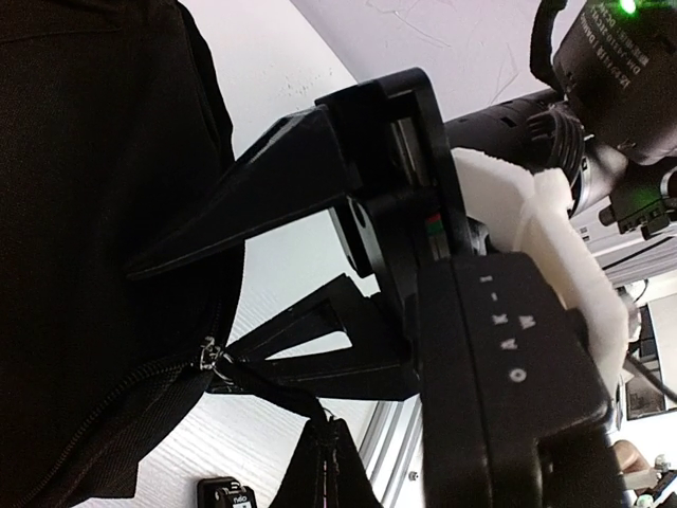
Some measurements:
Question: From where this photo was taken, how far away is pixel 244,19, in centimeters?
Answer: Approximately 37.6 centimeters

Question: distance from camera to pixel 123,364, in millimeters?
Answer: Approximately 110 millimeters

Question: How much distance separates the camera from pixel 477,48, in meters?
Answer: Approximately 0.448 meters

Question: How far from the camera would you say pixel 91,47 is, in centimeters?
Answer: Approximately 13.5 centimeters

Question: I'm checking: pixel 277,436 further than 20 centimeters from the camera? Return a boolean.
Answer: True

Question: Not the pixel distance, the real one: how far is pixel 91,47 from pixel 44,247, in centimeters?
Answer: Approximately 10.8 centimeters

